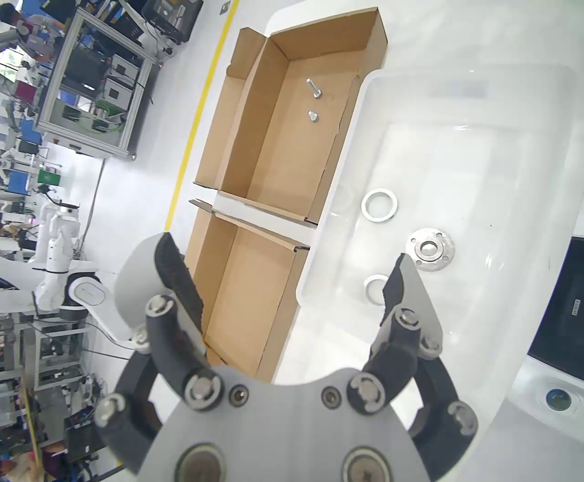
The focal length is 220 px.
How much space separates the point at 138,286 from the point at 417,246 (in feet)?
0.95

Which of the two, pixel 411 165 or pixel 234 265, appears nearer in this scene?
pixel 411 165

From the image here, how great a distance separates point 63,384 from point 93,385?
0.55 metres

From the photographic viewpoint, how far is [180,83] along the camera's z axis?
7.132 feet

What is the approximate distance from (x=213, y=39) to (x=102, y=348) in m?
3.72

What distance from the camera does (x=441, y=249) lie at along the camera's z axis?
0.25 meters

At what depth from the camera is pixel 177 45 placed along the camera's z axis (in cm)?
231.1

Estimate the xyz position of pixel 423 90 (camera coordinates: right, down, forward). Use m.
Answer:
(0.173, -0.193, 0.259)

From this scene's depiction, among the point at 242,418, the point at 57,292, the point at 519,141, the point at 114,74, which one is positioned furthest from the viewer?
the point at 114,74

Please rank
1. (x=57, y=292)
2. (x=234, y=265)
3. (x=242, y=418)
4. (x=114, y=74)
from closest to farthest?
(x=242, y=418) < (x=234, y=265) < (x=57, y=292) < (x=114, y=74)

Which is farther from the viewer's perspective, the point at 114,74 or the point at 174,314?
the point at 114,74

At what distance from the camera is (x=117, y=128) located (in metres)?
2.43

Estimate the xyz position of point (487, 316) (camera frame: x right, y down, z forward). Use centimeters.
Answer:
(23.5, 8.5, 23.9)

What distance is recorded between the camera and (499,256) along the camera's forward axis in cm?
23.8

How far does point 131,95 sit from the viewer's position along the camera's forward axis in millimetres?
2378

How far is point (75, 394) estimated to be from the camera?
302.0 centimetres

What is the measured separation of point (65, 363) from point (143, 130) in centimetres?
353.8

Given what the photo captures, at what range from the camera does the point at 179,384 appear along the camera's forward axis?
2.47 inches

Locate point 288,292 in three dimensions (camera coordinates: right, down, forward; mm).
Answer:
(6, 74, 334)

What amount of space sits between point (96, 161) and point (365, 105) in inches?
173.99

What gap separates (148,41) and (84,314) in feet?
10.67

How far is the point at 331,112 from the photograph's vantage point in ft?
1.24

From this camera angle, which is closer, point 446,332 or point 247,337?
point 446,332
